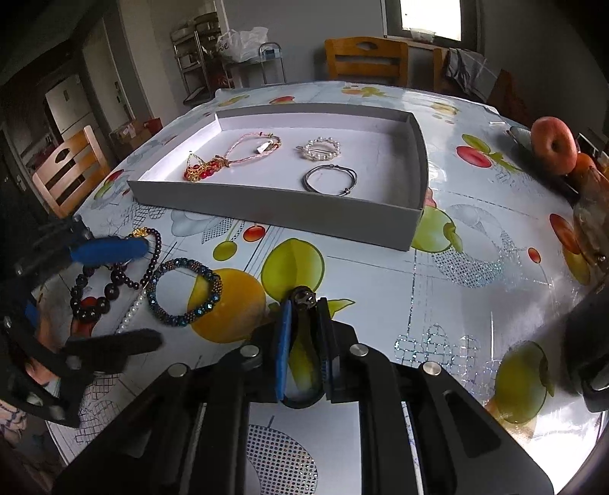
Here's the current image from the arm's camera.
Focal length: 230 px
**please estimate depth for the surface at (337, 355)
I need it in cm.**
Close to 8 centimetres.

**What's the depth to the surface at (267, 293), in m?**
Around 0.14 metres.

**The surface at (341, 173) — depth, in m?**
I'd estimate 0.21 metres.

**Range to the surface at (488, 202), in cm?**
Somewhere near 17 centimetres.

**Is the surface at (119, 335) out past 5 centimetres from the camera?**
yes

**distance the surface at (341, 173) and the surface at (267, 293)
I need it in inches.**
I'd say 5 inches.

